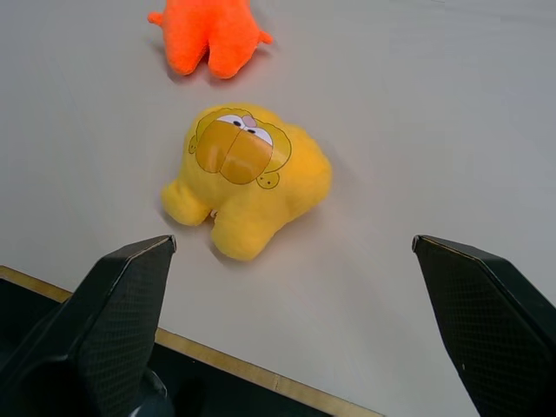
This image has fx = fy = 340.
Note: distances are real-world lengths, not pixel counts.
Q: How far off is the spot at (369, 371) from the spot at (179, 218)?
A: approx. 157 millimetres
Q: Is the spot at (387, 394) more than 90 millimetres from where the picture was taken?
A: yes
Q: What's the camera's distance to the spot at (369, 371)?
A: approx. 204 millimetres
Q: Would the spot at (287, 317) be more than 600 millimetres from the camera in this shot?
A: no
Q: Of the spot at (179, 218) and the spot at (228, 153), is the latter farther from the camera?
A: no
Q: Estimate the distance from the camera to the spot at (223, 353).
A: approx. 217 millimetres
